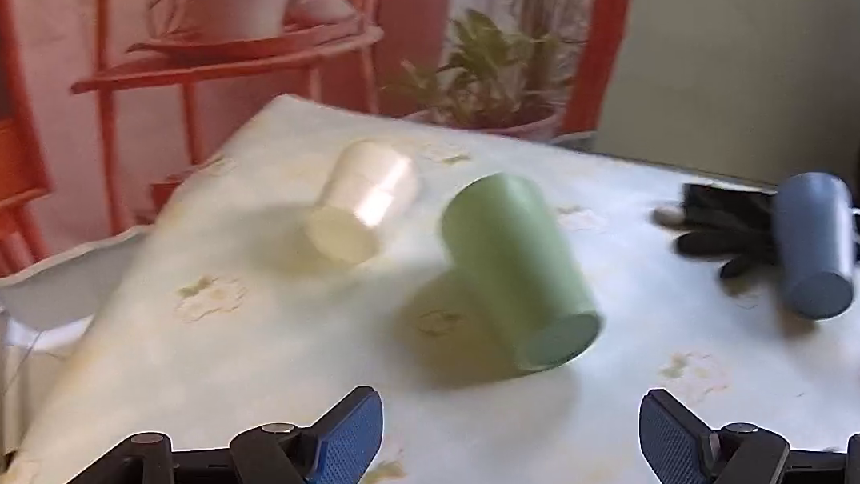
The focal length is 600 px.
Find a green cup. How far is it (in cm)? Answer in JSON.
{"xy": [508, 246], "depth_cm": 32.0}
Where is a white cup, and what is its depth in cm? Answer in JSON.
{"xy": [370, 189], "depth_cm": 35.3}
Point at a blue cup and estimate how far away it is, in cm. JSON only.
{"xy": [814, 235], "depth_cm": 39.1}
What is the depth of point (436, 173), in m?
0.467
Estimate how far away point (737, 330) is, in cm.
38.0
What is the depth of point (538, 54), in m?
0.989
